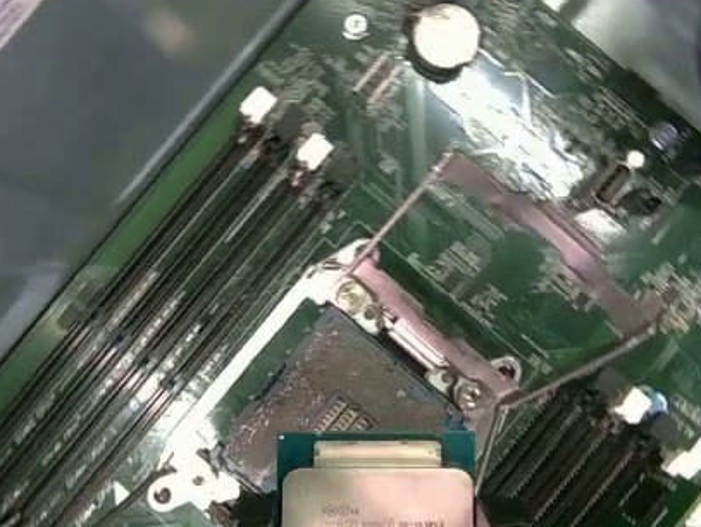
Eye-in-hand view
Could you estimate how far pixel (639, 54) is from the camera, in cm? Reply in plain English.
That's 22.8 cm.
What's the as-the-crow-flies distance from pixel (228, 173) to pixel (83, 250), in cm? Reply in plain English.
Around 4.9 cm.
Not the pixel distance, the real one: how far is pixel (171, 228) from the open black socket at (322, 398), in cm? Reply in plain English.
About 6.8 cm apart.
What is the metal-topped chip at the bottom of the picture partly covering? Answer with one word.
Socket
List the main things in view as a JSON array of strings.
["circuit board", "processor chip", "processor socket", "metal socket frame", "memory slots", "coin cell battery"]
the depth at the open black socket at (322, 398), in cm? Reply in plain English.
Maybe 20.4 cm.
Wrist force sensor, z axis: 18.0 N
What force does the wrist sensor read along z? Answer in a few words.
18.0 N
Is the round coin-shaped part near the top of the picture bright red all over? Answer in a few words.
No, it's silvery white.
